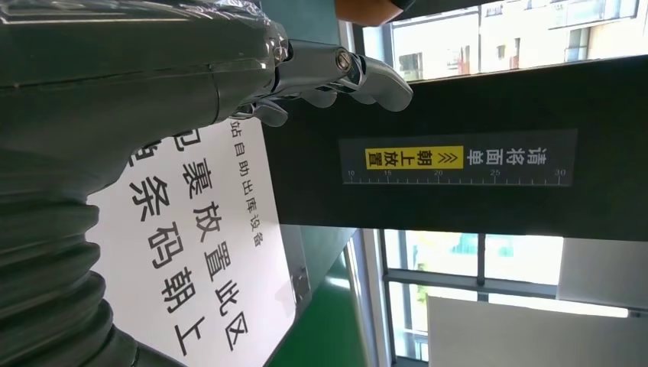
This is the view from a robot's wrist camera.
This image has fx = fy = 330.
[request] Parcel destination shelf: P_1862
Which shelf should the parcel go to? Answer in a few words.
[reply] Shelf P_1862
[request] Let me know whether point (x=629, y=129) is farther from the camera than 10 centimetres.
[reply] yes
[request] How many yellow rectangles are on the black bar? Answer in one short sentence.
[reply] There is one yellow rectangle on the black bar.
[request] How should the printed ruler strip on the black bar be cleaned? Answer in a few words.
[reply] Wipe gently without scratching it
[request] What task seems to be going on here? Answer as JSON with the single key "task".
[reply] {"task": "using a self-service parcel checkout station"}
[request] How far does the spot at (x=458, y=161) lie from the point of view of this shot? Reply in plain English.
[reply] 31.1 centimetres.
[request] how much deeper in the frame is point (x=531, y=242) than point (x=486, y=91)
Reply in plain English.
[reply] My estimate is 242.4 centimetres.
